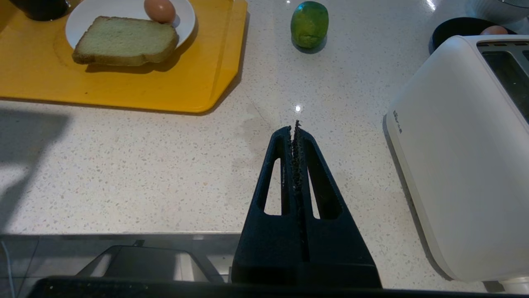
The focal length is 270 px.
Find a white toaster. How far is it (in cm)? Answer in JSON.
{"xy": [463, 144], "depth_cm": 24.8}
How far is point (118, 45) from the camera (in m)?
0.390
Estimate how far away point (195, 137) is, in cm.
36.6
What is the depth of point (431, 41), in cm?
49.6
